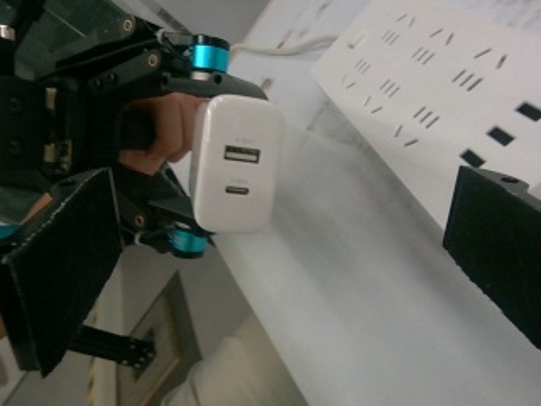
### From the camera, how far is the spot at pixel column 169, row 268?
1929 mm

### Am I right that the spot at pixel column 311, row 31 is closer to the camera than the spot at pixel column 122, row 220, or not? Return a boolean.
false

### Do you think the spot at pixel column 289, row 227 or the spot at pixel column 93, row 154 is closer to the camera?
the spot at pixel column 93, row 154

### Work out how far the spot at pixel column 489, row 43 is from the camera's viewpoint.
189 mm

### Guess how far the spot at pixel column 364, row 75 is from the lens.
256 mm

